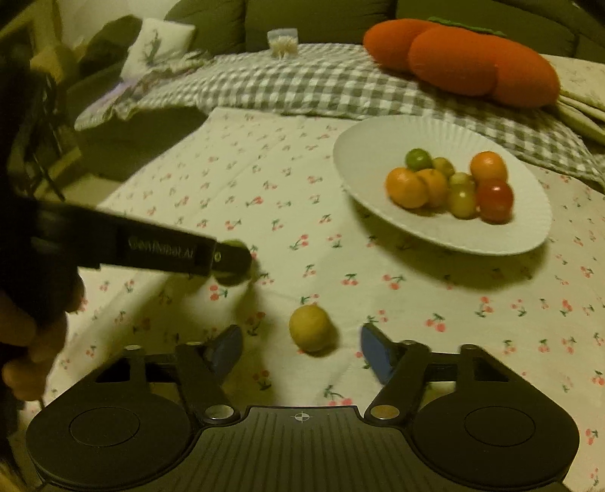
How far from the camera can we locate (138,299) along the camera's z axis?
0.205 m

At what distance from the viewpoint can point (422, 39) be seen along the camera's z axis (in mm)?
274

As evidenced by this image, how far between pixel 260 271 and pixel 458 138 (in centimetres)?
26.1

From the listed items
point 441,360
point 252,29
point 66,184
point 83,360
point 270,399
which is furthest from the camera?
point 66,184

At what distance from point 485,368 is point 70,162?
2263 millimetres

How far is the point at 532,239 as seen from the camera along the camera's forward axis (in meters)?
0.157

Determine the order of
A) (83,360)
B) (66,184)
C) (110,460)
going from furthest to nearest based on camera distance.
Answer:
(66,184)
(83,360)
(110,460)

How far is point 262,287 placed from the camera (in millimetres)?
202

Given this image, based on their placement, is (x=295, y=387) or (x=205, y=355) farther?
(x=295, y=387)

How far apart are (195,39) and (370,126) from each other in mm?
1119

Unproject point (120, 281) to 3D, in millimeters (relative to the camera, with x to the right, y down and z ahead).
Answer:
(-169, 18, 220)

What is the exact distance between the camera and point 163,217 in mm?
272

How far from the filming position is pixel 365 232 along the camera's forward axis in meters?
0.223

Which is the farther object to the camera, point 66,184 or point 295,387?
point 66,184

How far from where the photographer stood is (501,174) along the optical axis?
0.652 feet

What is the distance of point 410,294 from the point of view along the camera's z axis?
18.3cm

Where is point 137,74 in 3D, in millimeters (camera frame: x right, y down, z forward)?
(-748, -838, 891)

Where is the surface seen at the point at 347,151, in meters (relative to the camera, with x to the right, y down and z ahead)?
(0.040, -0.100, 0.239)

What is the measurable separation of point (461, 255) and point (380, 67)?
371 millimetres

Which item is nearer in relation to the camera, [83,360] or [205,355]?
[205,355]

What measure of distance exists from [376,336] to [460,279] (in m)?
0.112

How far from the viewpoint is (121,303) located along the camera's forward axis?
20.3 cm

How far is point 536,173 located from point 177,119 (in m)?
0.685
